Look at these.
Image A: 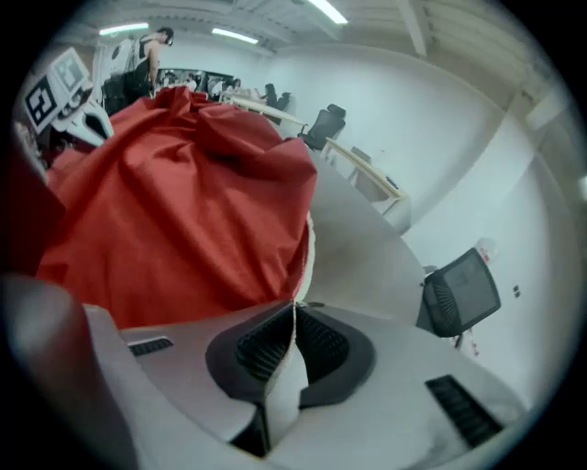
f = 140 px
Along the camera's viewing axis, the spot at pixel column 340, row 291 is 6.2in out.
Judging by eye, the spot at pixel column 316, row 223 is 8.9in from the camera.
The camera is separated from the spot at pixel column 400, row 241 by 13.4in.
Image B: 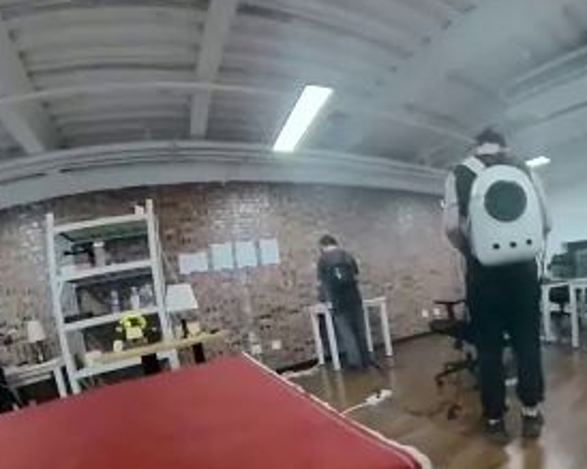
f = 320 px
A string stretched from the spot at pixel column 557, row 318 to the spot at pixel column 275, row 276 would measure 154.2in.
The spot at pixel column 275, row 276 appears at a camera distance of 166.3in.
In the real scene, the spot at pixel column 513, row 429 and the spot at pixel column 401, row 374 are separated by 65.4in, point to point.
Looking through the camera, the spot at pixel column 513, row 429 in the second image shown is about 48.1in away.
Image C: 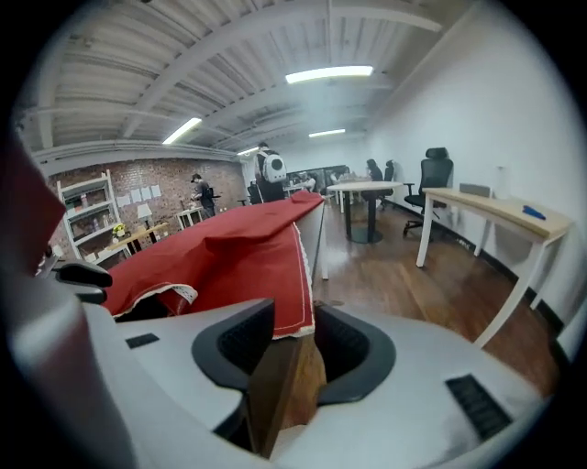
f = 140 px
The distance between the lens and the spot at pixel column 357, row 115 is 122.5in.
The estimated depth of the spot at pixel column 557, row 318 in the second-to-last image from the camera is 131.7in.
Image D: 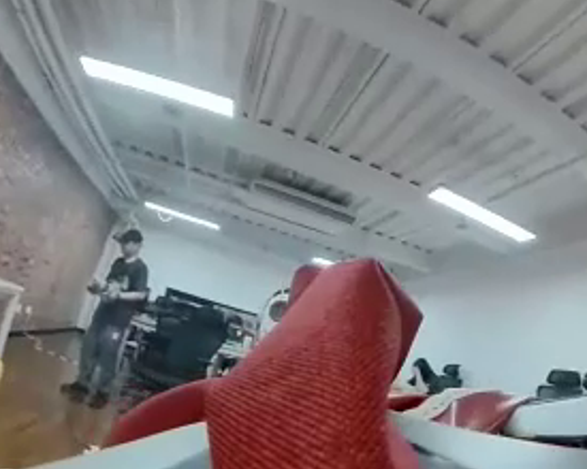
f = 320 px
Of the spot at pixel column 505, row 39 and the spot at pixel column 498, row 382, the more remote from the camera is the spot at pixel column 498, row 382.
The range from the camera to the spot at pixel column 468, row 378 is 146.3in.
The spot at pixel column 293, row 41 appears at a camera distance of 83.4in.
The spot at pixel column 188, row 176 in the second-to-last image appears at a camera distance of 139.4in.
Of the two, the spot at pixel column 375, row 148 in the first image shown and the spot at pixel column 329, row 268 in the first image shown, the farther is the spot at pixel column 375, row 148 in the first image shown.
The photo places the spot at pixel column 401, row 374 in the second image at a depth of 112.1in.
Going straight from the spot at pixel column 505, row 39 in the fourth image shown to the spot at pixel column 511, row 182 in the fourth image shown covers 65.9in.
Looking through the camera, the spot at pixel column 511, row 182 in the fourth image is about 110.4in away.
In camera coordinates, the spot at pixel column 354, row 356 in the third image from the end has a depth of 131.9in.
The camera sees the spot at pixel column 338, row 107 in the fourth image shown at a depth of 104.8in.
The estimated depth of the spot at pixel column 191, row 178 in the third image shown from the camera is 143.9in.
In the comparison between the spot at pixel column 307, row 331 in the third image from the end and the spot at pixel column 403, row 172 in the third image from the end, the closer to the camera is the spot at pixel column 307, row 331 in the third image from the end.
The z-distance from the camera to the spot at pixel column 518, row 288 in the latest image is 134.9in.
